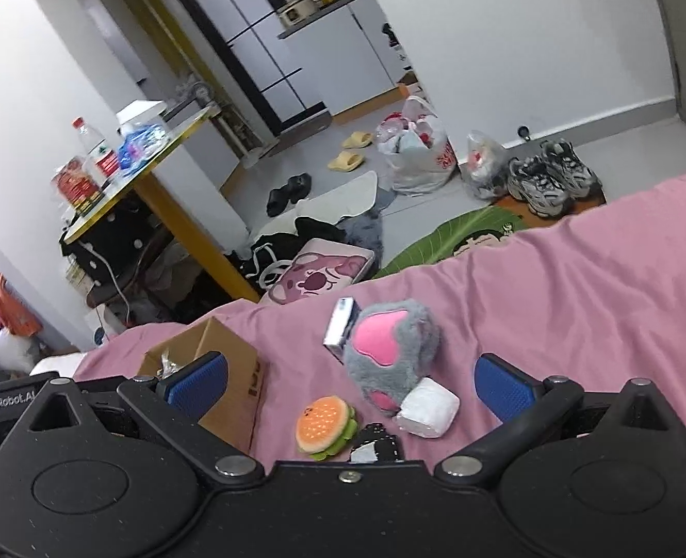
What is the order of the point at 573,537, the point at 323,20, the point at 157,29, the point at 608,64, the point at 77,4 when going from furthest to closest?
1. the point at 157,29
2. the point at 323,20
3. the point at 77,4
4. the point at 608,64
5. the point at 573,537

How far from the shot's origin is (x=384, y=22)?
1901 millimetres

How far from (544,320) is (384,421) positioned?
16.5 cm

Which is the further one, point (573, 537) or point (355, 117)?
point (355, 117)

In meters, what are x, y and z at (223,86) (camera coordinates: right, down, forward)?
(-0.991, -1.565, 2.772)

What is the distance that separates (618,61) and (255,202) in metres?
2.031

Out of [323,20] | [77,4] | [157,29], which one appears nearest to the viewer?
[77,4]

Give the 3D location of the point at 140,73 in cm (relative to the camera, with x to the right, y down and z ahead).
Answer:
(-157.9, -156.1, 235.5)

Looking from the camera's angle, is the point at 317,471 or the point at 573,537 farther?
the point at 317,471

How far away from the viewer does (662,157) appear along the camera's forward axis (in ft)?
2.768

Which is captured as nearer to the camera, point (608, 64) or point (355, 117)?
point (608, 64)

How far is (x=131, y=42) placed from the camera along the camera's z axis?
2286 mm

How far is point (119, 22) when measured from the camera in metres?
2.160

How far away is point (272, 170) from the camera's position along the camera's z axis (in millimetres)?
2560

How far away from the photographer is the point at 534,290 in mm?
321

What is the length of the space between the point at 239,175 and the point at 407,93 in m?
1.651

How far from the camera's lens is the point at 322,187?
1900 mm

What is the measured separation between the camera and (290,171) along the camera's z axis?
235.4 cm

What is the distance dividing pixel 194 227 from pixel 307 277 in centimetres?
38.1

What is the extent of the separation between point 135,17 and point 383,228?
2821 millimetres

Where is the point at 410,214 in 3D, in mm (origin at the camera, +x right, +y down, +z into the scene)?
(241, -229, 1342)

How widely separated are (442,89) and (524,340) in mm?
1052

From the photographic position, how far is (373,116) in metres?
2.254
